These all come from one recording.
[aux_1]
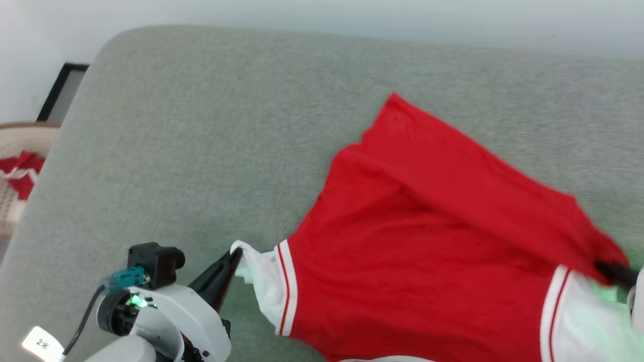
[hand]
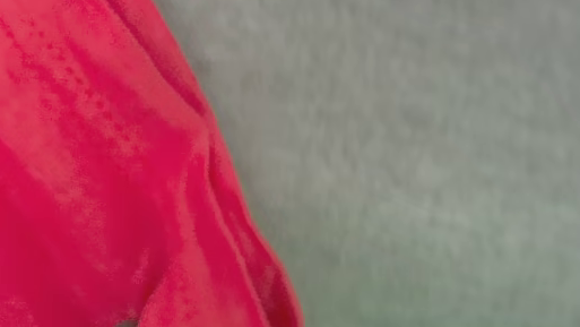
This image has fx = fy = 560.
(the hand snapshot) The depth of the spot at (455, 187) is 134 millimeters.
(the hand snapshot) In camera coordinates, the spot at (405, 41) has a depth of 139 millimeters.
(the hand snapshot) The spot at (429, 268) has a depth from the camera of 130 millimeters.
